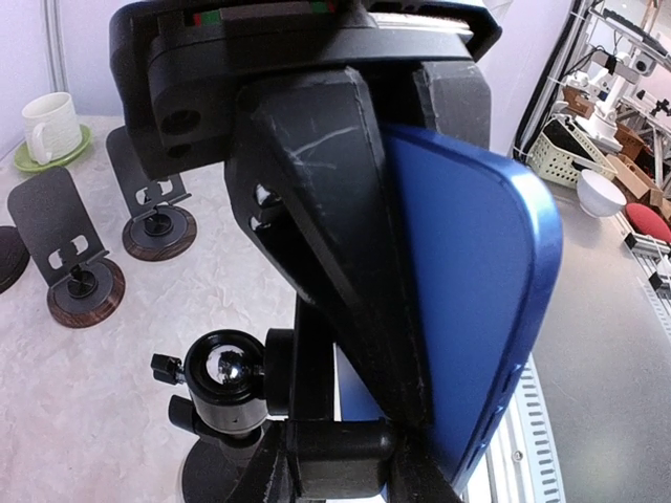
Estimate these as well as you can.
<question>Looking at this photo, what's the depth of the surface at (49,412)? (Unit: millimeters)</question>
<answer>I'd estimate 238mm.</answer>
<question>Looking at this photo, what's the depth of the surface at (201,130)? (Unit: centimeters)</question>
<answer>Depth: 6.9cm.</answer>
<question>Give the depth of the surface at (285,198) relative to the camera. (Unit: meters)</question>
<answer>It's about 0.068m away.</answer>
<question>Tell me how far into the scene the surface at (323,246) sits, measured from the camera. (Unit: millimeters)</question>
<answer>67mm.</answer>
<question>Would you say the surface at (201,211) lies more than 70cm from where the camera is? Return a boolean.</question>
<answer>false</answer>
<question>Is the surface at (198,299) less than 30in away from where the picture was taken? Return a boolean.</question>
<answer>true</answer>
